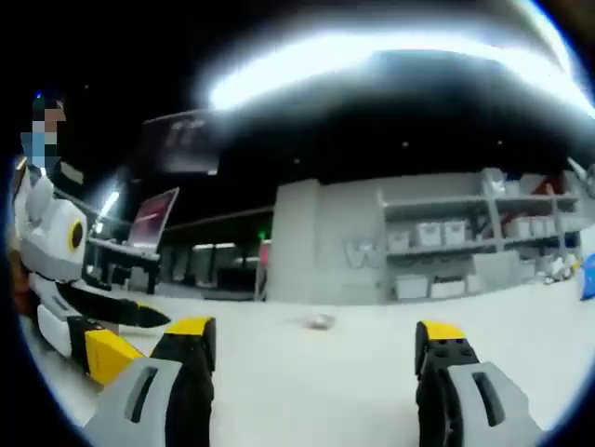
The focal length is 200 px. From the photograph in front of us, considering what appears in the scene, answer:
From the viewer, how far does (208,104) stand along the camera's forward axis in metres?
1.648

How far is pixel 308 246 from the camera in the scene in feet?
9.373

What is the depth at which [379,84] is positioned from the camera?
1472 mm

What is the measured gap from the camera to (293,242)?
2957mm

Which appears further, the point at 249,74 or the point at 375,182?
the point at 375,182

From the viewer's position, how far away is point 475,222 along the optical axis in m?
2.187

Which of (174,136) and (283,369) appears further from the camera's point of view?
(174,136)

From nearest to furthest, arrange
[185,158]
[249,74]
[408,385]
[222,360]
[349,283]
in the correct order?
[408,385] → [222,360] → [185,158] → [249,74] → [349,283]

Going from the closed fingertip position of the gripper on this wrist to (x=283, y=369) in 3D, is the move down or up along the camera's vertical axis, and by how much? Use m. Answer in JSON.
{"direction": "down", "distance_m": 0.086}

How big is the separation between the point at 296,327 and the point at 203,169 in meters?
0.582

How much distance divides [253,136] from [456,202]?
271.9 cm

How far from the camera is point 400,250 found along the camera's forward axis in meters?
2.053

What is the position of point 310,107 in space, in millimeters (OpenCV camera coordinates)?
(-1, -1387, 1868)

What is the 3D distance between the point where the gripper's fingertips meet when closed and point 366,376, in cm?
9.4

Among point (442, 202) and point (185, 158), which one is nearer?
point (185, 158)

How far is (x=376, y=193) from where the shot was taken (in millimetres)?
2925

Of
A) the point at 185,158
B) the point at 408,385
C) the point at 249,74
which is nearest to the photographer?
the point at 408,385

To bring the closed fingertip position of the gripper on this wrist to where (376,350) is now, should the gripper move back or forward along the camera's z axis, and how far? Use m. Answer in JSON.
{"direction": "forward", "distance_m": 0.099}

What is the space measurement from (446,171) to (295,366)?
3.380 meters

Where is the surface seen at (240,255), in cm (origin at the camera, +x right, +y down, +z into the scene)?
(-144.9, 46.3, 385.0)

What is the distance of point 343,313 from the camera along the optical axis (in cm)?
64.7

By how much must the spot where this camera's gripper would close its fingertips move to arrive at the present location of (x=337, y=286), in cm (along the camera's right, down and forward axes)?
(37.1, 70.3, 259.6)

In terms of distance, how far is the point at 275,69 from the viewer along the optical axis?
1302 millimetres

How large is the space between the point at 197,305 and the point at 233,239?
12.322 feet

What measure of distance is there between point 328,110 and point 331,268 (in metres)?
2.114

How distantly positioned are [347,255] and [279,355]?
2676mm

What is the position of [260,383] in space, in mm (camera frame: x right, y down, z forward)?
(-44, 130, 130)
